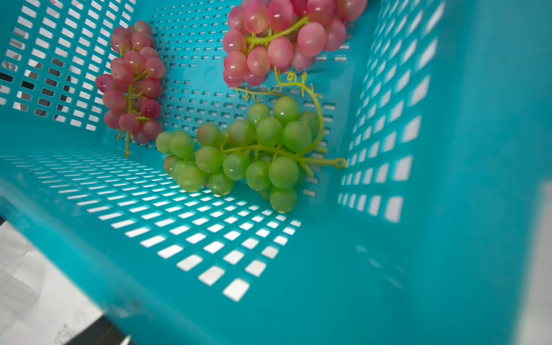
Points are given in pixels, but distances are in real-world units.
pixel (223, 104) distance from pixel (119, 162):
0.111 meters
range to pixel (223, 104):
0.182 meters
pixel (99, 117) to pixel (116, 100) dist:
0.067 meters
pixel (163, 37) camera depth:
0.219 meters
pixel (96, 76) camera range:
0.214 meters
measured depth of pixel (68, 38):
0.191 meters
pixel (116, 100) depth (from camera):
0.185 meters
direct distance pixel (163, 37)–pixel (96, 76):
0.087 meters
